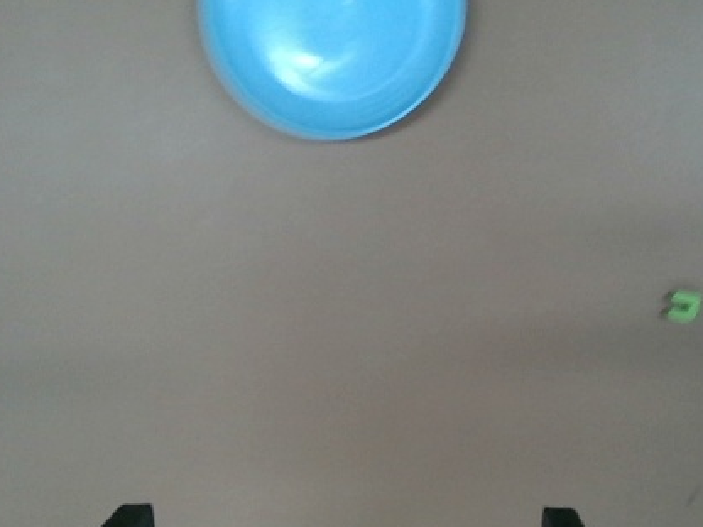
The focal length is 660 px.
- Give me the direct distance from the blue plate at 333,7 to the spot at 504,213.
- 214 millimeters.
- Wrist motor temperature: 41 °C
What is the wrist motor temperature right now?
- The wrist motor temperature is 41 °C.
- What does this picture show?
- It shows a plain greyish-brown surface with part of a blue plate and a small green character-shaped piece on it, seen from above a gripper's two dark tips.
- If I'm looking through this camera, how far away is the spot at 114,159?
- 567 millimeters.
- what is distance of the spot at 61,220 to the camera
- 579 millimeters.
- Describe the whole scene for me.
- A shiny blue plate sits at the top of the view, partly cut off, on a plain greyish-brown surface. A small green piece shaped like a letter or number lies near the right edge. Two dark gripper tips poke in at the bottom, and the rest of the surface is empty.
